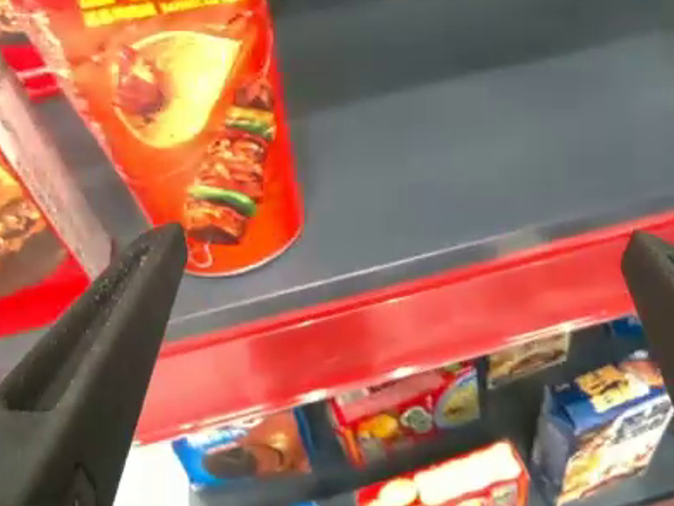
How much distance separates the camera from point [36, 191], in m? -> Depth: 0.197 m.
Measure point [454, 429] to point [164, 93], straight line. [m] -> They're about 0.482 m apart.
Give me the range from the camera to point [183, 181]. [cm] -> Approximately 20.7 cm.
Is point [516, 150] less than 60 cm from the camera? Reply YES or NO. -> YES
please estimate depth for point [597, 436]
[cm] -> That's 42.8 cm.
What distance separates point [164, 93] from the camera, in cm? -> The depth is 18.6 cm.
